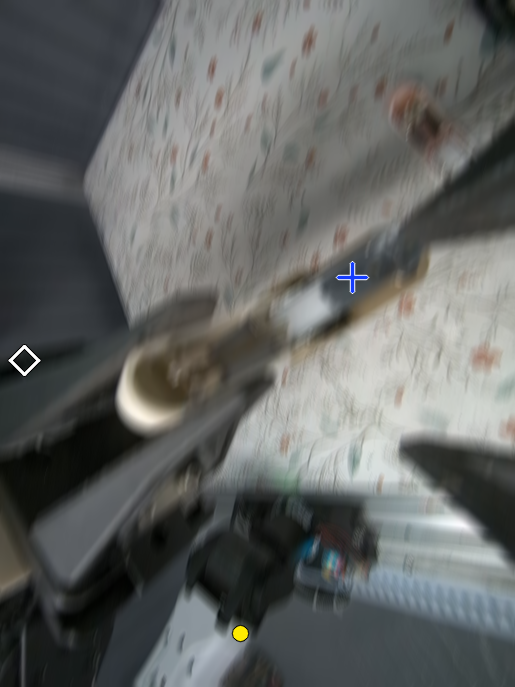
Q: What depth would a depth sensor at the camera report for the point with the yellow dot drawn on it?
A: about 27.8 centimeters
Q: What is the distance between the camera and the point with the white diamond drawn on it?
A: about 11.8 centimeters
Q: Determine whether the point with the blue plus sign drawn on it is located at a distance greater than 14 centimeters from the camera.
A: nope
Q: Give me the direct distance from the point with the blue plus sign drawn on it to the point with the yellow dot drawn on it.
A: about 35.3 centimeters
